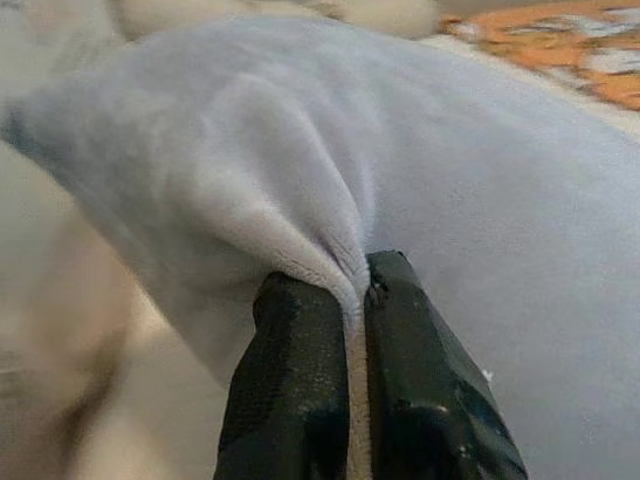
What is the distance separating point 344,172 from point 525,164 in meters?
0.053

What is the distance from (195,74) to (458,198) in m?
0.089

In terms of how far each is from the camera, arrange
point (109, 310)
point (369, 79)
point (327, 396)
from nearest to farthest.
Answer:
1. point (327, 396)
2. point (369, 79)
3. point (109, 310)

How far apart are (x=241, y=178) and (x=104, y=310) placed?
332 millimetres

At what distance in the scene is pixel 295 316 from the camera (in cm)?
7.2

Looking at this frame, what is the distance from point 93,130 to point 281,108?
81 millimetres

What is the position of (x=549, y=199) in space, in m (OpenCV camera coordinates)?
(0.057, -0.010, 0.119)

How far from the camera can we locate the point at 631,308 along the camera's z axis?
0.100 metres

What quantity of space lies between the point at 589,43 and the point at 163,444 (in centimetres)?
108.8

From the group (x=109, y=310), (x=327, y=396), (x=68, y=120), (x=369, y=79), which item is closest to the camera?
(x=327, y=396)

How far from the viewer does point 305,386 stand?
6.2 centimetres

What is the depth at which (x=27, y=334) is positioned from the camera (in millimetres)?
274

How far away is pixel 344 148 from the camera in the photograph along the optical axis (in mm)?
113

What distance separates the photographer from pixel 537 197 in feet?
0.392

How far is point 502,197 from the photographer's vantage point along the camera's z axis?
4.71 inches

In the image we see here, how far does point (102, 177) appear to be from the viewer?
155 mm

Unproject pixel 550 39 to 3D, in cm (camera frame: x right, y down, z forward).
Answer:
(49.4, -43.1, 103.3)

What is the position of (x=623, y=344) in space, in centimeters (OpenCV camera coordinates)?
(6.0, 2.1, 9.6)

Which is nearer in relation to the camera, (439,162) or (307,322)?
(307,322)

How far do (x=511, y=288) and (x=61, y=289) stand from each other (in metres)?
0.324

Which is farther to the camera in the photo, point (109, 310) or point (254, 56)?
point (109, 310)

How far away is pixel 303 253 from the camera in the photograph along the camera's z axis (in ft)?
0.267

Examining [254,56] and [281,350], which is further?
[254,56]
